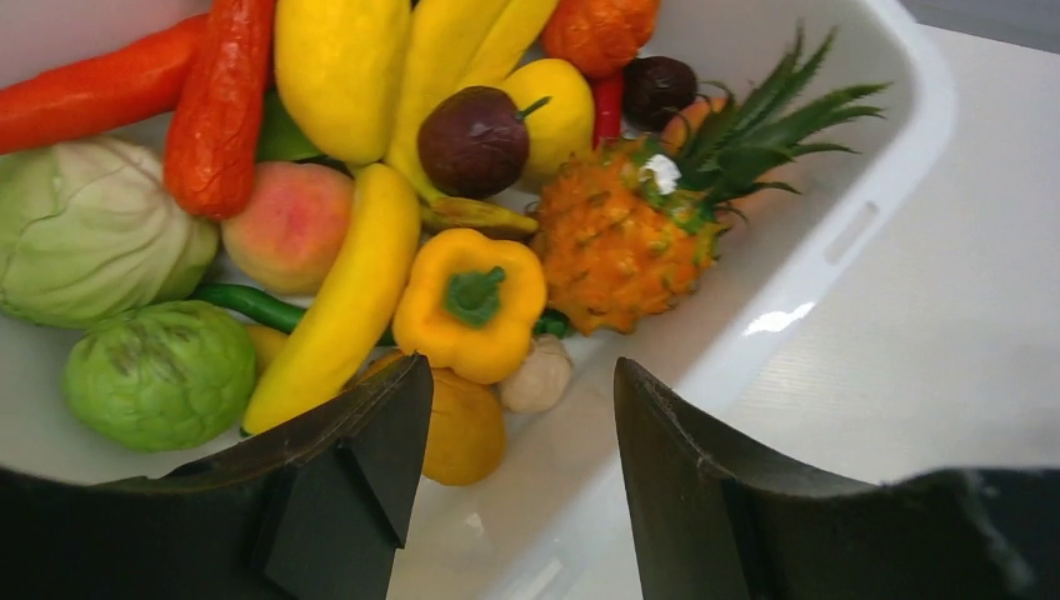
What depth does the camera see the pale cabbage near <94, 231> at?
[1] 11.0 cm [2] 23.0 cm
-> [2]
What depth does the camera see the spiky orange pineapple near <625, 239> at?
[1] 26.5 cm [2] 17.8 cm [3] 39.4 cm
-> [1]
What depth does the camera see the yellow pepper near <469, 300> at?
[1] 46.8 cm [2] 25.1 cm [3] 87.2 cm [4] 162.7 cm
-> [2]
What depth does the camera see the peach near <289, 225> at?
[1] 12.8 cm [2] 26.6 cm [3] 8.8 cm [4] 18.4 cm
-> [2]
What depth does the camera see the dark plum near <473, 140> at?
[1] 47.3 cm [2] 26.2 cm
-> [2]
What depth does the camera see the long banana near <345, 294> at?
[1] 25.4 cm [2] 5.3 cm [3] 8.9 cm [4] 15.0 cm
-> [1]
